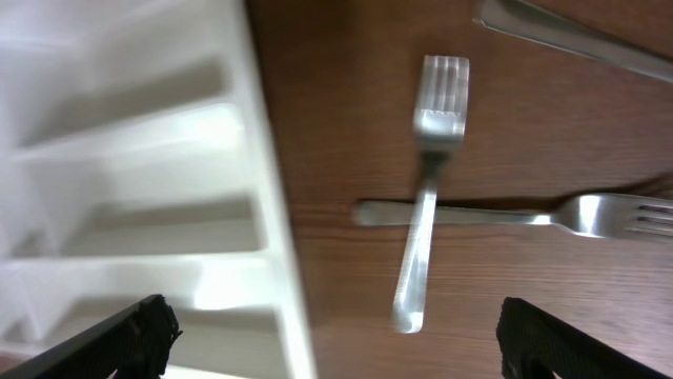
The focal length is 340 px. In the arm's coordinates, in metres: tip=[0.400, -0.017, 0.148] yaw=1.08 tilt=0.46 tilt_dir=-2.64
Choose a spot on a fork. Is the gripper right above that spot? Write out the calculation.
Fork: at (596, 215)
Going straight down, the gripper lands at: (421, 202)
Error right in the image ≈ 0.100 m
Error up in the image ≈ 0.001 m
Image right, in the arm's axes = (cos(yaw), sin(yaw)) = (cos(1.08), sin(1.08)) = (0.471, 0.882)
Image up, in the arm's axes = (-sin(yaw), cos(yaw)) = (-0.882, 0.471)
Move = error right · image right + error up · image up = 0.100 · (0.471, 0.882) + 0.001 · (-0.882, 0.471) = (0.046, 0.089) m
New position = tip + move = (0.400, -0.017) + (0.046, 0.089) = (0.446, 0.072) m
Length of the move = √(0.046² + 0.089²) = 0.100 m
Lined up (within 0.02 m)? 0.100 ≥ 0.02, so no
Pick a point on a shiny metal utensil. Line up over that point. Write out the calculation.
Shiny metal utensil: at (440, 111)
Going straight down, the gripper lands at: (421, 202)
Error right in the image ≈ 0.010 m
Error up in the image ≈ 0.061 m
Image right, in the arm's axes = (cos(yaw), sin(yaw)) = (cos(1.08), sin(1.08)) = (0.471, 0.882)
Image up, in the arm's axes = (-sin(yaw), cos(yaw)) = (-0.882, 0.471)
Move = error right · image right + error up · image up = 0.010 · (0.471, 0.882) + 0.061 · (-0.882, 0.471) = (-0.049, 0.038) m
New position = tip + move = (0.400, -0.017) + (-0.049, 0.038) = (0.351, 0.021) m
Length of the move = √((-0.049)² + 0.038²) = 0.062 m
Lined up to begin with (within 0.02 m)? 0.062 ≥ 0.02, so no
